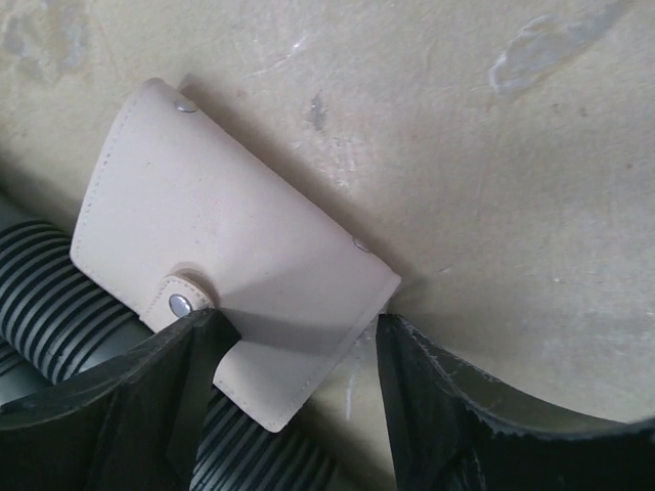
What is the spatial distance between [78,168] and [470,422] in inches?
7.40

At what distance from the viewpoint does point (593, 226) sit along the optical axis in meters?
0.12

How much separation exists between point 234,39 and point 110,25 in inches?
2.13

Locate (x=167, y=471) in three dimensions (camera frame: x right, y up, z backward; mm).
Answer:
(-35, -50, -96)

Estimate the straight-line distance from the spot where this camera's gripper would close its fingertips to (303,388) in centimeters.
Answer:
2.2

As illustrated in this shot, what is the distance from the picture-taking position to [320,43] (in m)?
0.14

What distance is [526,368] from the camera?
5.55 inches

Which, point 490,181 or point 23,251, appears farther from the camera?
point 23,251

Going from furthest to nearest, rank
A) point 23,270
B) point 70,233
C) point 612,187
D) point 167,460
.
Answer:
1. point 70,233
2. point 23,270
3. point 612,187
4. point 167,460

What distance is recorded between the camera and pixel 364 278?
135 mm

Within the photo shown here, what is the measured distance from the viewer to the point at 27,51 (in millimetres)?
180

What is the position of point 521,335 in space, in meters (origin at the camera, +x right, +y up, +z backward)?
(0.061, -0.028, -0.139)

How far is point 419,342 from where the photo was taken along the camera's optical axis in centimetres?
10.9

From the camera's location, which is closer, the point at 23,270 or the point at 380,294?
the point at 380,294

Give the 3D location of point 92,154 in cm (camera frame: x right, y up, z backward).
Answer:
(-9.9, 3.8, -18.2)

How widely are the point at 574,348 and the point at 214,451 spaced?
0.12 metres

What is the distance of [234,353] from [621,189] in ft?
0.41

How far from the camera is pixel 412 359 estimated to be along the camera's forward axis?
0.323ft

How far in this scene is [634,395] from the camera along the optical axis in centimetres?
13.1

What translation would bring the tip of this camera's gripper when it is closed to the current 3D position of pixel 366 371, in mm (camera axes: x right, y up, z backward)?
(25, -22, -15)

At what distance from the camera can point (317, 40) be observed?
13.5 cm

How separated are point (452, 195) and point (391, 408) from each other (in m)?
0.06

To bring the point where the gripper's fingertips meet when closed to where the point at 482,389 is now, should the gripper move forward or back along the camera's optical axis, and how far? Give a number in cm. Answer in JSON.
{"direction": "back", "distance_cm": 6.5}

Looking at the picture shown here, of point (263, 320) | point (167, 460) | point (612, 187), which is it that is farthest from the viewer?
point (263, 320)

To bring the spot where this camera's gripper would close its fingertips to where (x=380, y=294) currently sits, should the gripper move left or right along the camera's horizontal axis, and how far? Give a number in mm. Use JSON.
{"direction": "right", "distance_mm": 26}

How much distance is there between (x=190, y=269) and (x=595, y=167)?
0.402 feet

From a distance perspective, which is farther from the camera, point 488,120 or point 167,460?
point 488,120
